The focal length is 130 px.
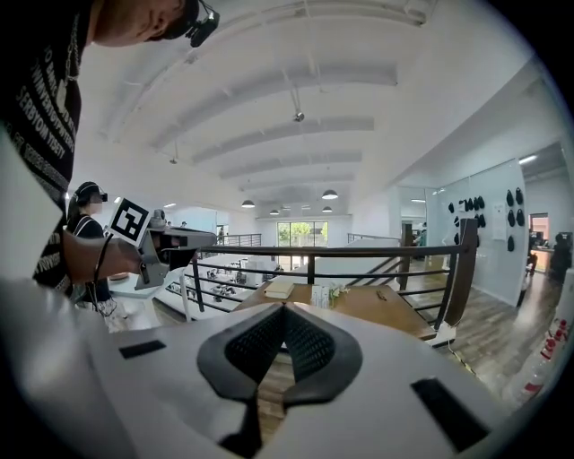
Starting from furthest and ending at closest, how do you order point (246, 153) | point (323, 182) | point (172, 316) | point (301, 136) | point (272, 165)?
point (323, 182)
point (272, 165)
point (246, 153)
point (301, 136)
point (172, 316)

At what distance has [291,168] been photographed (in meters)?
4.74

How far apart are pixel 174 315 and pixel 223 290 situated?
472.9 centimetres

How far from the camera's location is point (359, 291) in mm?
827

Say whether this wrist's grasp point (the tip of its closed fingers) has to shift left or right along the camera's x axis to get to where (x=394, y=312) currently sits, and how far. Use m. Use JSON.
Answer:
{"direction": "right", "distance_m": 0.567}

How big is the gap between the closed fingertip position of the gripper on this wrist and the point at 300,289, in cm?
92.1

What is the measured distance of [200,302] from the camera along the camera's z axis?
1.47 m

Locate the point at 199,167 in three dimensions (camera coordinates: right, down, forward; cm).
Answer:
(-319.0, -241.9, 420.5)

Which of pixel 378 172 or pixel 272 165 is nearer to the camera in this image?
pixel 378 172

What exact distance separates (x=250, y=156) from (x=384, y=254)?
4543 mm

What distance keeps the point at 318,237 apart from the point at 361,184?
10.442 ft

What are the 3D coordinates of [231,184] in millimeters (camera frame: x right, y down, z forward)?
(-2434, -2172, 5609)

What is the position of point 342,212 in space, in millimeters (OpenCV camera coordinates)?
(2726, -995, 6384)

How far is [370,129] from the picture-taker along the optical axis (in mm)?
2527

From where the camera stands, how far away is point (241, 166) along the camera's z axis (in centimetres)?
460.3

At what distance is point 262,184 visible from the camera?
18.796ft

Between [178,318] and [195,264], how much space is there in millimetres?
870

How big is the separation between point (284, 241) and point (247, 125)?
5218mm

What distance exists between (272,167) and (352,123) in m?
2.93

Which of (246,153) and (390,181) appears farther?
(246,153)

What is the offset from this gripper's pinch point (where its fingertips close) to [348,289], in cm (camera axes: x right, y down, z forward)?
(44.1, 34.2, 76.5)

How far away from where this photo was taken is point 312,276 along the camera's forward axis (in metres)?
1.10

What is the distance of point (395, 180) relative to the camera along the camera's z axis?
87.89 inches

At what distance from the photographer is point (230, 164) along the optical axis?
4377 mm

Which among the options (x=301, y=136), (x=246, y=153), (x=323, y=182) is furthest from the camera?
(x=323, y=182)

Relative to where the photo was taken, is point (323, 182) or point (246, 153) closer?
point (246, 153)

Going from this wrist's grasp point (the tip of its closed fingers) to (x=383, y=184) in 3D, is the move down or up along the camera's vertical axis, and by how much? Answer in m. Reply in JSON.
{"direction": "up", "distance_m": 1.182}
